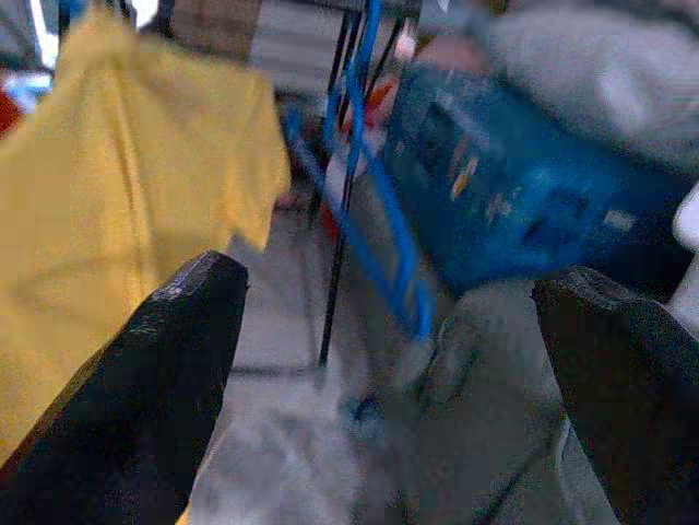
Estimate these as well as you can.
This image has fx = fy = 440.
In this picture, how far from the camera is the point at 422,91 (inches)?
=> 34.1 inches
Quick one: depth of the point at 201,128 (inches)?
=> 15.9 inches
Along the viewing direction, how far away is the point at 581,179 (inches)?
=> 22.2 inches
Between the yellow garment at 109,185 and the point at 314,399, how much farther out is the latter (inches)?
=> 24.7 inches
